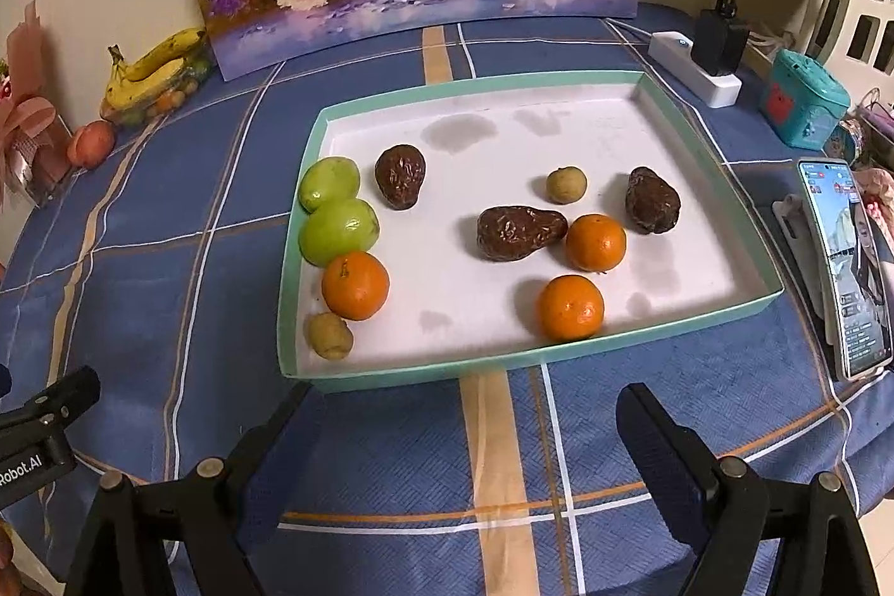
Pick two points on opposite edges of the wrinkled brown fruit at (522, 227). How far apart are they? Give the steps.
Real span ≈ 3.0 cm
Opposite edges: (522, 206), (522, 258)
Span in pixels = 258 − 206 = 52 px
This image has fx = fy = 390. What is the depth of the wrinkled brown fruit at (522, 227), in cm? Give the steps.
Distance from the camera = focal length × real span / span in pixels = 390 × 3.0 / 52 = 22.5 cm
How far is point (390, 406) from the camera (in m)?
0.198
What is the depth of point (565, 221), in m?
0.228
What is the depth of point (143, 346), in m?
0.225
